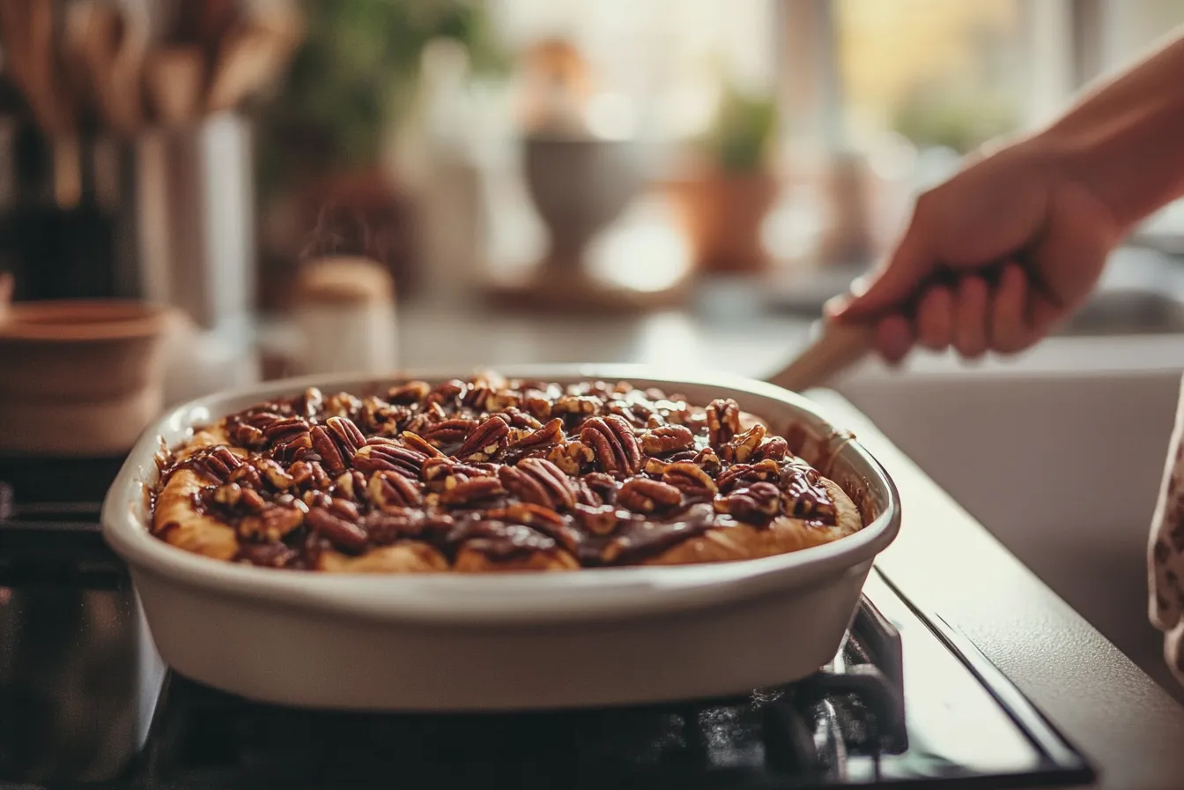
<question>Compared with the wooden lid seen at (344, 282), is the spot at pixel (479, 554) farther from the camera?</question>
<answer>nope</answer>
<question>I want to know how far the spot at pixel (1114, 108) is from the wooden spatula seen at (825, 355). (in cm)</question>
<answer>Around 19.0 cm.</answer>
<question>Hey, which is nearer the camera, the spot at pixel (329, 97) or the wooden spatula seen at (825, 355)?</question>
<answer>I'd say the wooden spatula seen at (825, 355).</answer>
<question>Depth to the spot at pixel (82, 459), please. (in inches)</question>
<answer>Roughly 37.1 in.</answer>
